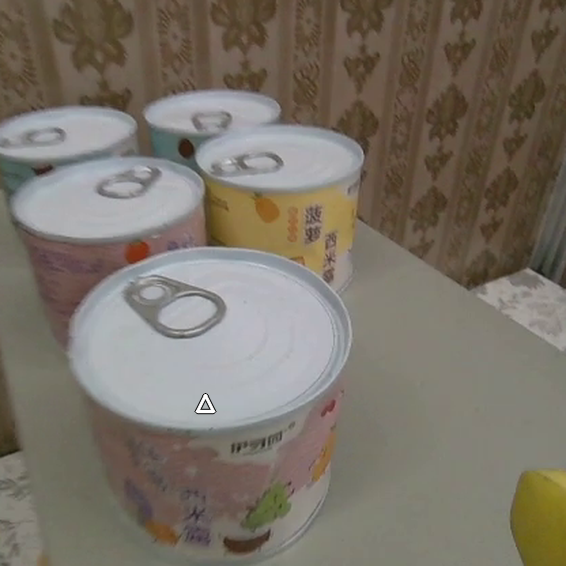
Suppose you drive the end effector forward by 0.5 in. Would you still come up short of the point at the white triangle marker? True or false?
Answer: True.
